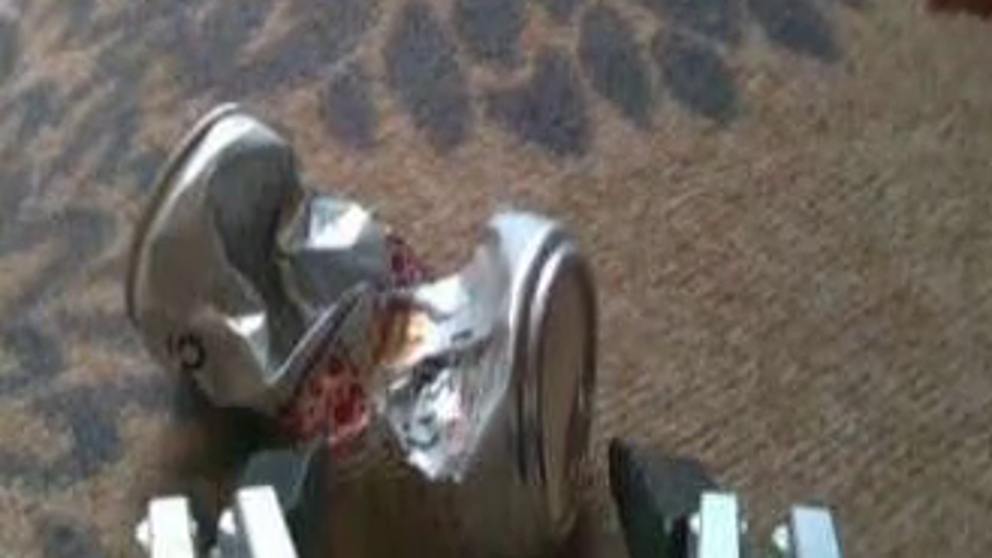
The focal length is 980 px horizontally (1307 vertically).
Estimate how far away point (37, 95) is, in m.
0.338
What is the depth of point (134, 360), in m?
0.266
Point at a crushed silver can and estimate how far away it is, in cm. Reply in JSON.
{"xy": [272, 291], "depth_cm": 22.9}
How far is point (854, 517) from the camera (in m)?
0.214
